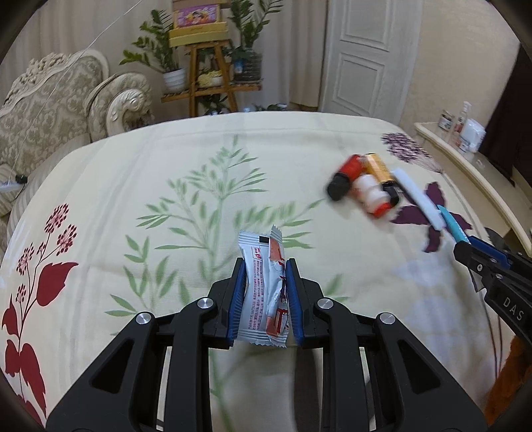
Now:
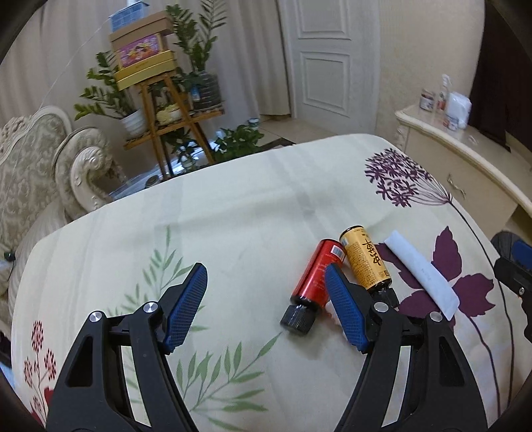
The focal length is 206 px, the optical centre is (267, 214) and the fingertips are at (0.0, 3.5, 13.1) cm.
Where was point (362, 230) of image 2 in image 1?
[376, 156]
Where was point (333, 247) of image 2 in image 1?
[357, 158]
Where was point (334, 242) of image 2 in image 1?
[358, 156]
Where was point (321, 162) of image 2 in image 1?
[351, 126]
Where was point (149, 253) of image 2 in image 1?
[217, 149]
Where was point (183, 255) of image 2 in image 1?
[248, 151]
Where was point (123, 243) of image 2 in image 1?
[189, 142]
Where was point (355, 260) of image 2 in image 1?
[371, 168]
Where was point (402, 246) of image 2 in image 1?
[403, 177]
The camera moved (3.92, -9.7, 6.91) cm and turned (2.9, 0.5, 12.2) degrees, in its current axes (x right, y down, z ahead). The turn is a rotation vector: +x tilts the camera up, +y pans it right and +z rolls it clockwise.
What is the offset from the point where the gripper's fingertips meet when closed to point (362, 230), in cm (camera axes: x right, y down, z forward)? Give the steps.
Match in image 1: (376, 156)
Lens distortion: too large to triangulate
Depth ≈ 14.8 cm
Right of the camera ≈ 7.4 cm
Down from the camera ≈ 1.3 cm
Offset = (right, down, depth) − fingertips = (7.4, 1.3, 14.8) − (0.0, 3.5, 13.1) = (7.4, -2.2, 1.7) cm
Between the fingers? no
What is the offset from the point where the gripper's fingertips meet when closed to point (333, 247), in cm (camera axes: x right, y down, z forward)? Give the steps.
Match in image 1: (357, 158)
Lens distortion: too large to triangulate
Depth ≈ 14.1 cm
Right of the camera ≈ 4.8 cm
Down from the camera ≈ 2.4 cm
Offset = (right, down, depth) − fingertips = (4.8, 2.4, 14.1) − (0.0, 3.5, 13.1) = (4.8, -1.1, 1.0) cm
Between the fingers? maybe
